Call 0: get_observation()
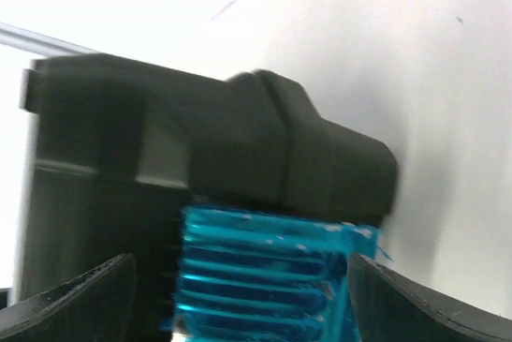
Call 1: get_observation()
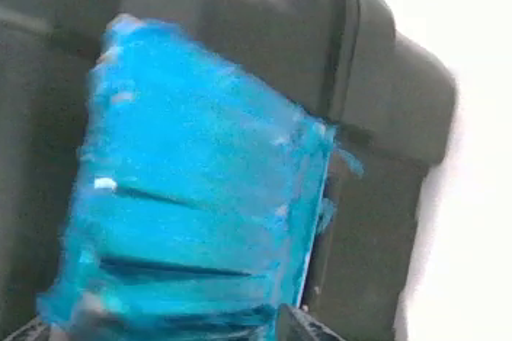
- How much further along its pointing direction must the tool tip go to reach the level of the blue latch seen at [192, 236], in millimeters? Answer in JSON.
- {"result_mm": 17}
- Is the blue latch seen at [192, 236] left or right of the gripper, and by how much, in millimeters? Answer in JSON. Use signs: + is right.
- {"right_mm": 5}
